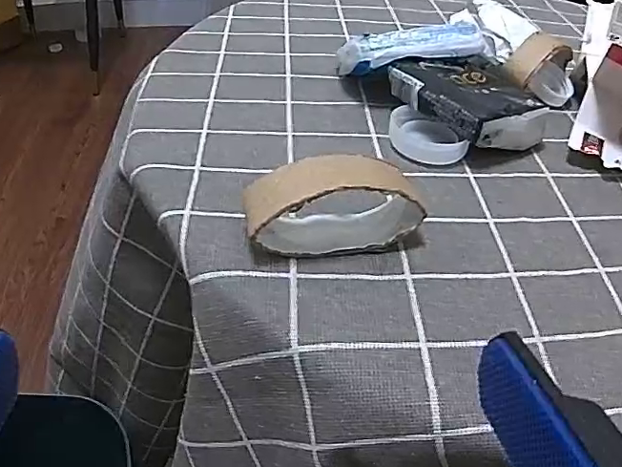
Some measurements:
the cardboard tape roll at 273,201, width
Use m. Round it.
0.04

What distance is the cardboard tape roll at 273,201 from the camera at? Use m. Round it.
0.20

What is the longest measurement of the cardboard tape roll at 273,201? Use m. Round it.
0.06

